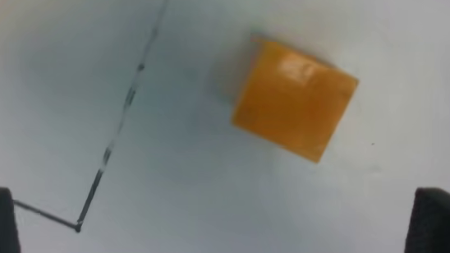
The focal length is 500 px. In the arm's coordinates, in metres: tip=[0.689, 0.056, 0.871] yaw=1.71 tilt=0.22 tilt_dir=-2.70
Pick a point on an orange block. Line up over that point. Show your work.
Orange block: pixel (294, 99)
Spot straight below the gripper: (224, 97)
Error right in the picture ~ 0.029 m
Error up in the picture ~ 0.008 m
Picture right, in the arm's axes = (cos(yaw), sin(yaw)) = (cos(1.71), sin(1.71)) = (-0.139, 0.990)
Picture up, in the arm's axes = (-sin(yaw), cos(yaw)) = (-0.990, -0.139)
Move = error right * picture right + error up * picture up = 0.029 * (-0.139, 0.990) + 0.008 * (-0.990, -0.139) = (-0.012, 0.028) m
Target = tip + move = (0.689, 0.056) + (-0.012, 0.028) = (0.677, 0.084) m
Distance to move = sqrt((-0.012)**2 + 0.028**2) = 0.030 m
Already lined up (within 0.02 m)? 0.030 >= 0.02, so no
